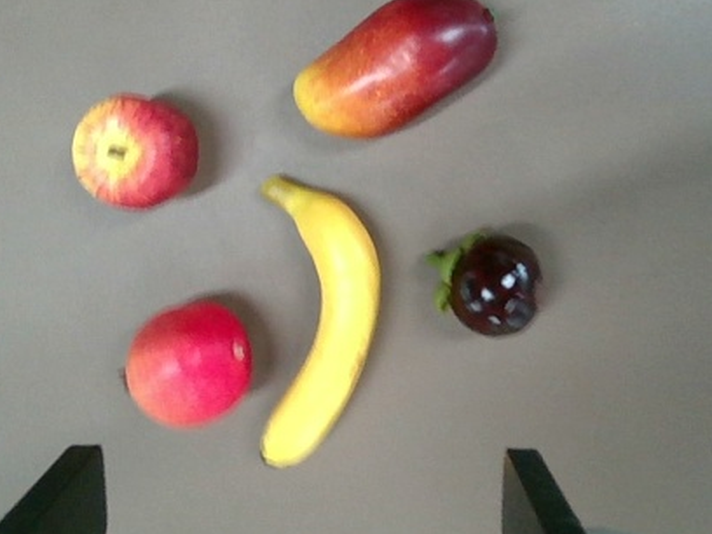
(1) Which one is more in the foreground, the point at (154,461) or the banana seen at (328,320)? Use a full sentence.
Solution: Weighing the point at (154,461) against the banana seen at (328,320) for camera distance, the nearer is the banana seen at (328,320).
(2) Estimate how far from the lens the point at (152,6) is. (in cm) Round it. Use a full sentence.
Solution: Measured from the camera, the point at (152,6) is 43 cm away.
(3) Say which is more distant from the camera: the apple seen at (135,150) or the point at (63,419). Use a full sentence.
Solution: Of the pair the apple seen at (135,150) and the point at (63,419), the one farther out is the point at (63,419).
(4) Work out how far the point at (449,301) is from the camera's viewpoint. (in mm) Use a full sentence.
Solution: From the lens, the point at (449,301) is about 413 mm away.
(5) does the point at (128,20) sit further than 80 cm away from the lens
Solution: No.
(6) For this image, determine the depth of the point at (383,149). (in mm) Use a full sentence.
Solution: From the viewpoint of this photo, the point at (383,149) is 430 mm away.
